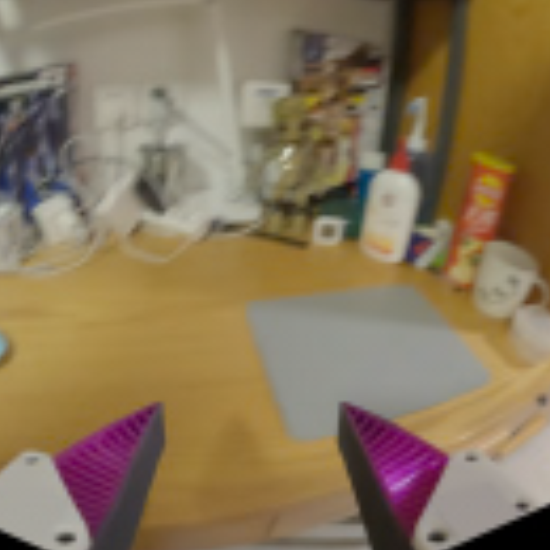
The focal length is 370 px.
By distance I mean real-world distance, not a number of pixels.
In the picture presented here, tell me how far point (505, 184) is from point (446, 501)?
1.849 ft

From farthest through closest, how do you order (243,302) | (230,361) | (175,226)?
(175,226) → (243,302) → (230,361)

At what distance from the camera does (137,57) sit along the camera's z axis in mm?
561

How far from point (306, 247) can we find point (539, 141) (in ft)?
1.520

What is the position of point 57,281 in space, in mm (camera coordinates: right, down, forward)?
(-315, 11, 472)

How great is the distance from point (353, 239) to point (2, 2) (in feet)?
2.773

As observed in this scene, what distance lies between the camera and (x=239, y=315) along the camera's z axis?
18.10 inches

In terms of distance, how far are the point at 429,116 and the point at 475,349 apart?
499mm

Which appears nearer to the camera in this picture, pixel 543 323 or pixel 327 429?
pixel 327 429

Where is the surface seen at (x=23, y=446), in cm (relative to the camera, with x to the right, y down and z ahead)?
(-22.4, 16.0, 25.0)

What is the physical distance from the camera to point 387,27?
659mm

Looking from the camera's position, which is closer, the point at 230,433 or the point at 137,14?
the point at 230,433

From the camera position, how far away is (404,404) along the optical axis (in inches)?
14.07

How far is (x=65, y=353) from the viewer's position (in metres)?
0.360

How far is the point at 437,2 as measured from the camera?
557mm

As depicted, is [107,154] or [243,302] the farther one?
[107,154]

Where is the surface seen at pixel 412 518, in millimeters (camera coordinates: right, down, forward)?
(37, 62, 74)

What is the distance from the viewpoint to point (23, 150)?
557mm

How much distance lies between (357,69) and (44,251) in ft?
2.292

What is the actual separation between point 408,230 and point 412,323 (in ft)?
0.636

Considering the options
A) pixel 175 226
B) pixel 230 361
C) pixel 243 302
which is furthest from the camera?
pixel 175 226

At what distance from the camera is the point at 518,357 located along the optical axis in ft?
1.400

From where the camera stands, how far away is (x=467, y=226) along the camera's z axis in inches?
21.44
